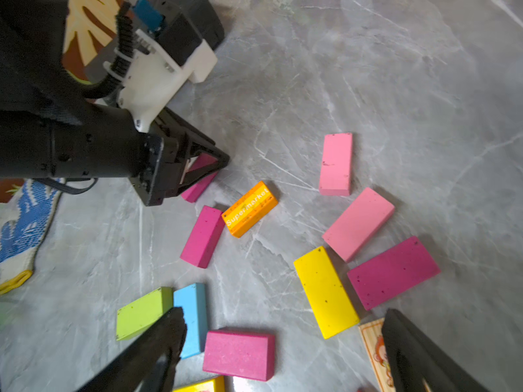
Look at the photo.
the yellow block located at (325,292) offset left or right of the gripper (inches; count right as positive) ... 1.3
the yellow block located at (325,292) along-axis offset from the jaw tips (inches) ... 2.5
